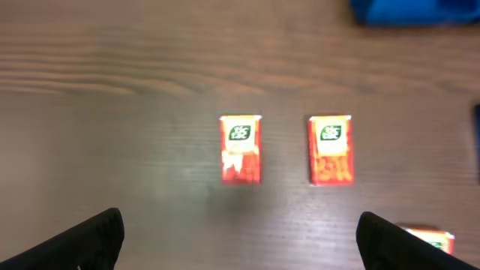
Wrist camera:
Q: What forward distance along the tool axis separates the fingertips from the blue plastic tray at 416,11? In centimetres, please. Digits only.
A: 19.0
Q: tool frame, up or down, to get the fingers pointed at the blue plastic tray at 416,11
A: up
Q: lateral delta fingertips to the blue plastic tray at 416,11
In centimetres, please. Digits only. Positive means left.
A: -15.6
